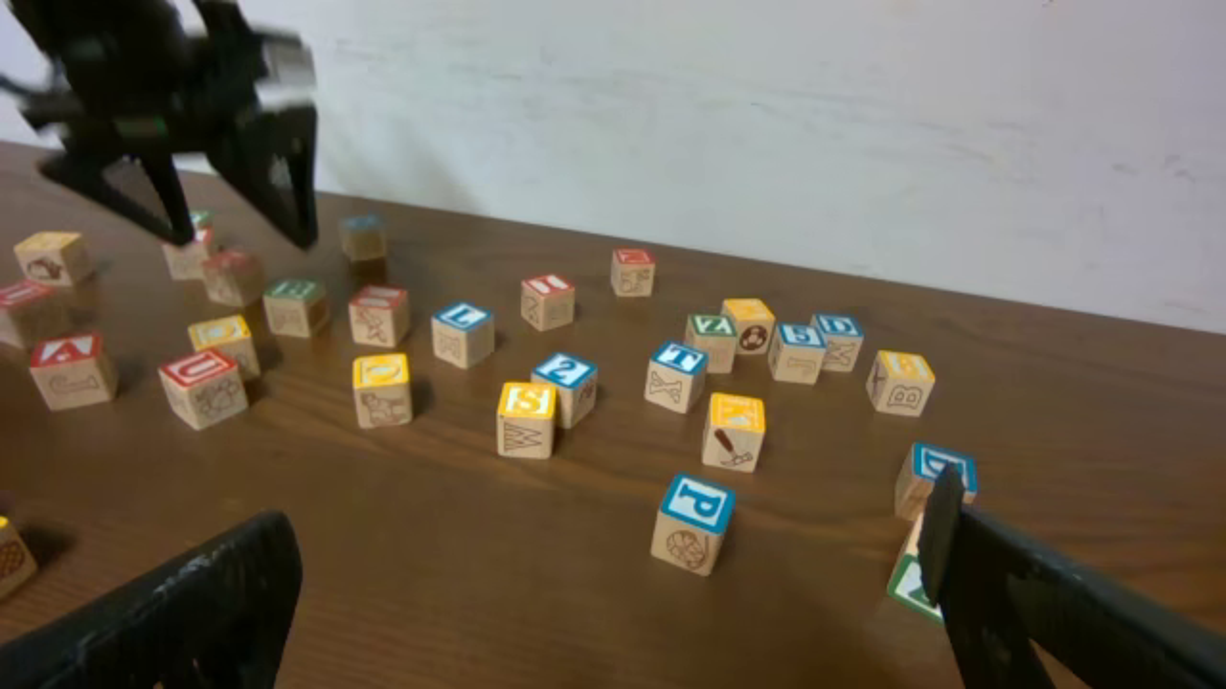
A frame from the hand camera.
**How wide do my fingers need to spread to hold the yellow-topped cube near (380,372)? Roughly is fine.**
From the image, the width of the yellow-topped cube near (380,372) is estimated at 0.03 meters.

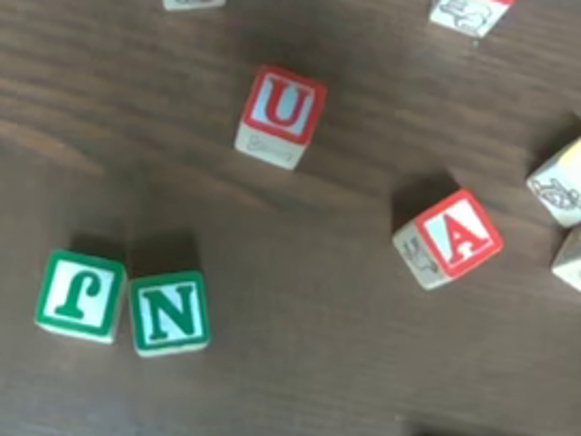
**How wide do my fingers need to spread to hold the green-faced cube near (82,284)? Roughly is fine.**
From the image, the width of the green-faced cube near (82,284) is estimated at 0.03 meters.

